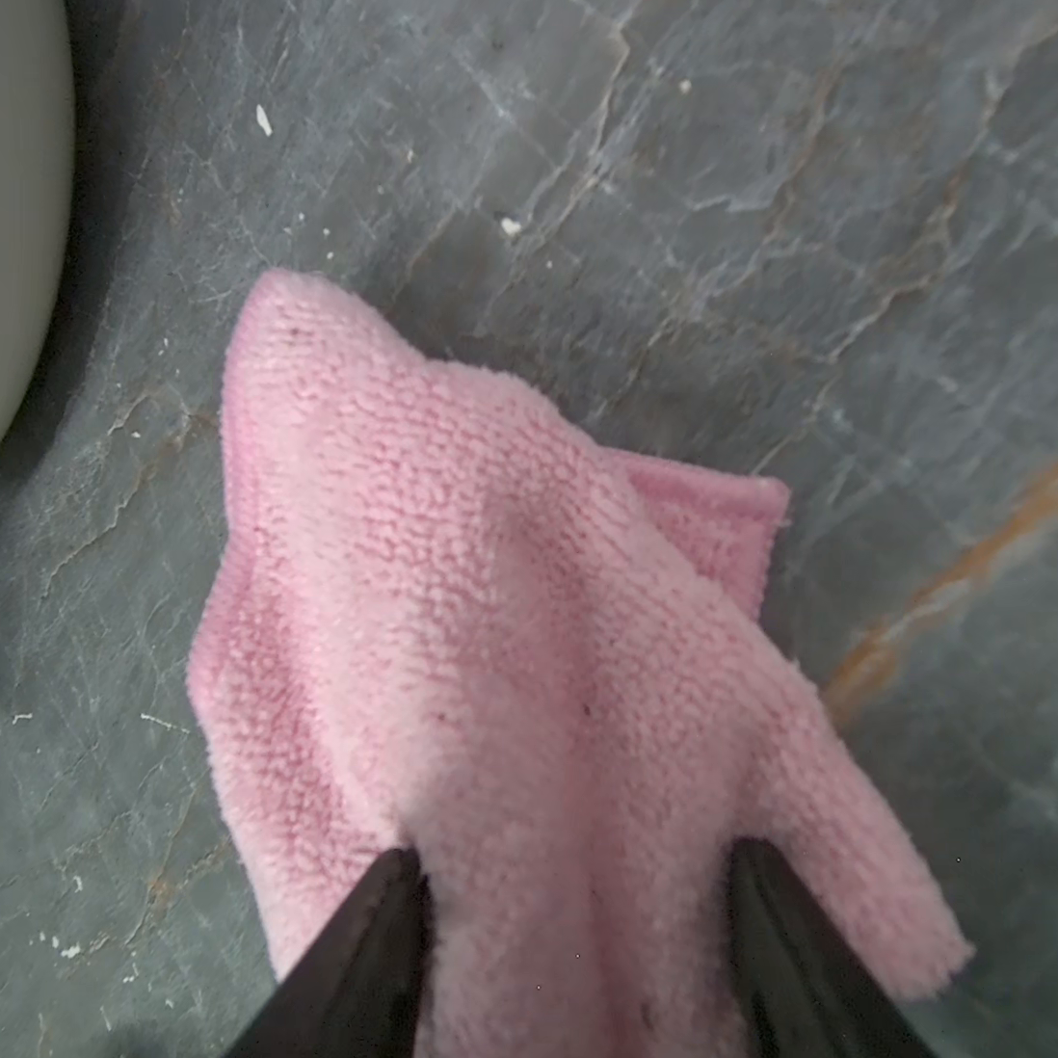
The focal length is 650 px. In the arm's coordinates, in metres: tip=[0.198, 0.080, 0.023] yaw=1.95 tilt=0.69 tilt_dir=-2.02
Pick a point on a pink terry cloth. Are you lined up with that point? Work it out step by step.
Pink terry cloth: pixel (489, 674)
Where the gripper would land if it went straight down: (580, 878)
Error right in the picture ≈ -0.007 m
Error up in the picture ≈ 0.030 m
Picture right, in the arm's axes = (cos(yaw), sin(yaw)) = (cos(1.95), sin(1.95)) = (-0.370, 0.929)
Picture up, in the arm's axes = (-sin(yaw), cos(yaw)) = (-0.929, -0.370)
Move = error right · picture right + error up · picture up = -0.007 · (-0.370, 0.929) + 0.030 · (-0.929, -0.370) = (-0.025, -0.018) m
Goal = tip + move = (0.198, 0.080) + (-0.025, -0.018) = (0.173, 0.062) m
Distance to move = √((-0.025)² + (-0.018)²) = 0.031 m
Lined up (within 0.02 m)? 0.031 ≥ 0.02, so no
